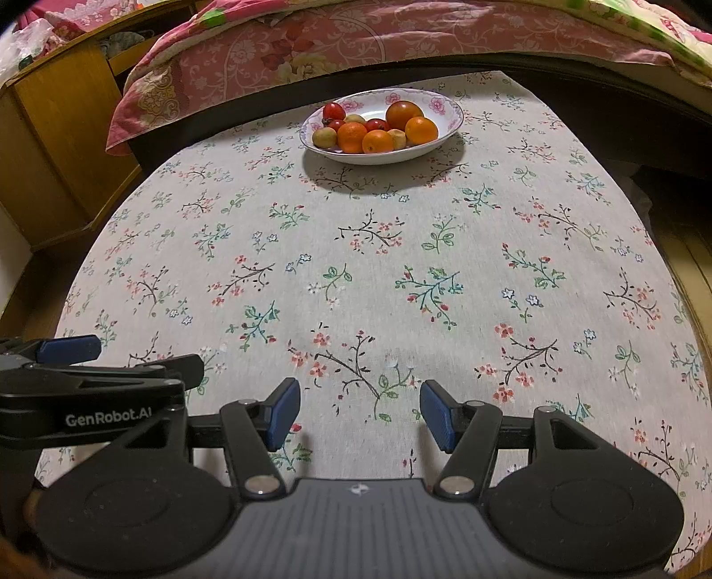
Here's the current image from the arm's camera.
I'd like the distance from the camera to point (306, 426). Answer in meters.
It's 0.19 m away.
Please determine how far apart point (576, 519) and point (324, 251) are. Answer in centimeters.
~25 cm
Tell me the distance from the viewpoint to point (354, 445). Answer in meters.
Its depth is about 0.18 m.
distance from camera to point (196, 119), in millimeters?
Looks like 430 mm.
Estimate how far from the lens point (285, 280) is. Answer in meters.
About 0.25 m from the camera.
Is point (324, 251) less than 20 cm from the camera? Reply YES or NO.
NO
